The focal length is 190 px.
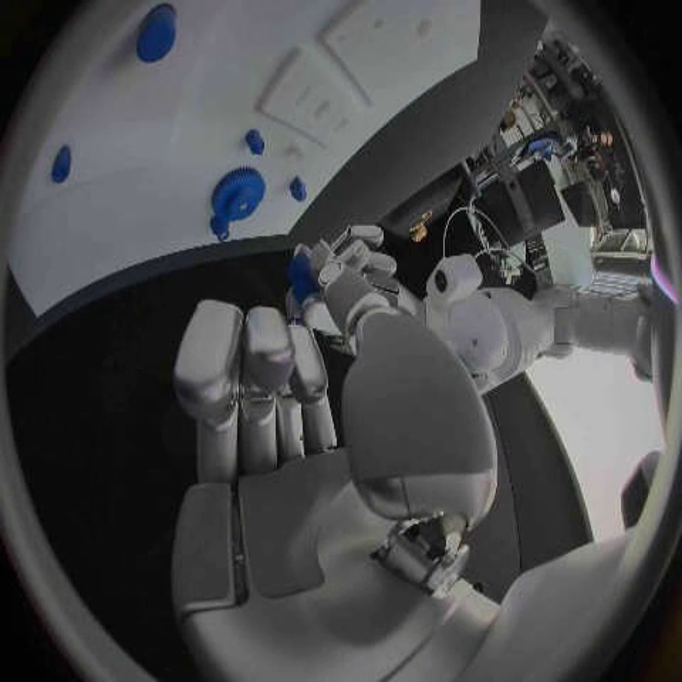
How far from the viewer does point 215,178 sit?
0.14 meters

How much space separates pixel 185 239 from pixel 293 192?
0.472 feet

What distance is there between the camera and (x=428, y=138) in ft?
0.83

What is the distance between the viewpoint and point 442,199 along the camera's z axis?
1.14 metres

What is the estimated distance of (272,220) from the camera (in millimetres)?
272

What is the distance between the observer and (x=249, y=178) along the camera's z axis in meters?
0.15

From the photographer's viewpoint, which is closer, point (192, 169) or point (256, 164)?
point (192, 169)

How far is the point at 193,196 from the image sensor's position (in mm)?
136

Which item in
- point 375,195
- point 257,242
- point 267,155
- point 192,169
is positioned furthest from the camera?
point 375,195

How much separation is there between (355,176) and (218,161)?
0.24m

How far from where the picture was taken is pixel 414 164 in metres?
0.33

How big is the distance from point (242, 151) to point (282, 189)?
9.1 centimetres

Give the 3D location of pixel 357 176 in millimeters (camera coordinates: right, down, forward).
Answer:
(39, -235, 294)

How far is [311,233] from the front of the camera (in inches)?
16.55

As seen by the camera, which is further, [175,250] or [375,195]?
[375,195]

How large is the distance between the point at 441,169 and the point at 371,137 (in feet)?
1.21

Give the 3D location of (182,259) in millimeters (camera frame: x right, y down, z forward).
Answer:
(-205, -88, 199)

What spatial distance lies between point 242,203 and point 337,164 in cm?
14.7

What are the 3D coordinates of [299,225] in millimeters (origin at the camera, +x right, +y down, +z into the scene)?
(-72, -183, 348)

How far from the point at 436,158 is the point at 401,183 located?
0.11m

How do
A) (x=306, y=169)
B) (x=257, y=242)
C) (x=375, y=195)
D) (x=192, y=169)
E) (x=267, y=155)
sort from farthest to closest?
(x=375, y=195), (x=257, y=242), (x=306, y=169), (x=267, y=155), (x=192, y=169)

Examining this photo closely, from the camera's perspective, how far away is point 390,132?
0.21 metres

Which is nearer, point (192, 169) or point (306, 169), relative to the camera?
point (192, 169)
